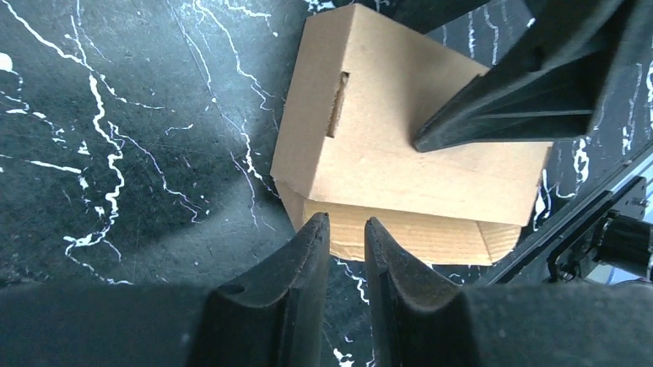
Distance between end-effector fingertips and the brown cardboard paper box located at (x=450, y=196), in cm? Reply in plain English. The gap from the gripper tips to the brown cardboard paper box is around 9.1 cm.
